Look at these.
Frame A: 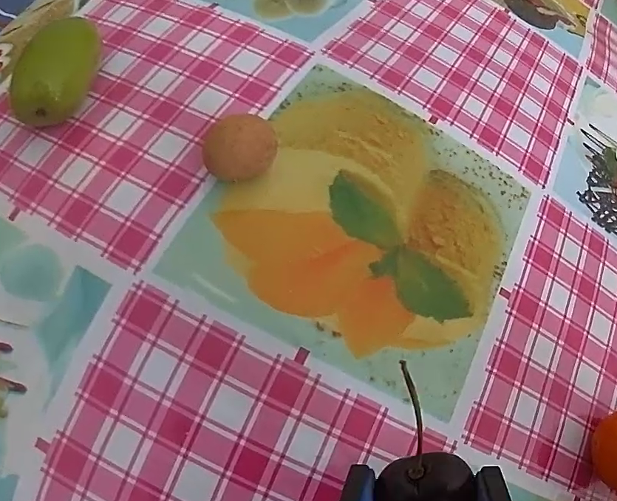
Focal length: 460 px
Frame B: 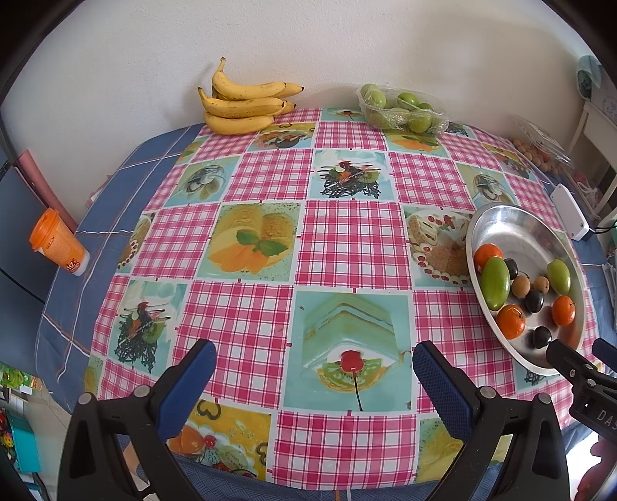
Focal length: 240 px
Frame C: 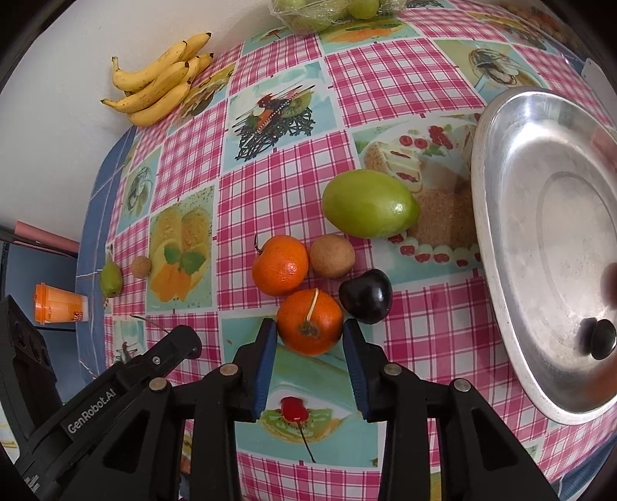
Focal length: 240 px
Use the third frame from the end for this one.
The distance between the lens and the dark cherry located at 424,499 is 97 mm.
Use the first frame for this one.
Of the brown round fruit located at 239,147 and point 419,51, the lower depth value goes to the brown round fruit located at 239,147.
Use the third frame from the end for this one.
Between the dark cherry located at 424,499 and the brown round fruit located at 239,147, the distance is 123 mm.
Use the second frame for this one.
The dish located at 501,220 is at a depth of 255 mm.
